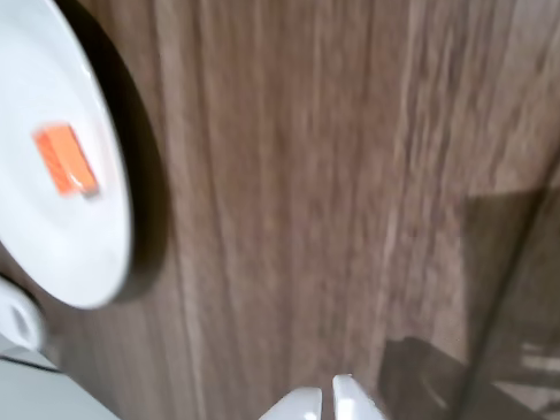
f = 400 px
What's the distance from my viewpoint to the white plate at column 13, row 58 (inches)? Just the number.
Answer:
8.9
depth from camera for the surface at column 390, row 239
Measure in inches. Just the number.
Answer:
5.2
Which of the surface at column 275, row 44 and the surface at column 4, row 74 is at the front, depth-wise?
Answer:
surface at column 275, row 44
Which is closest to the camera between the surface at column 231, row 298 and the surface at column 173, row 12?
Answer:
surface at column 173, row 12
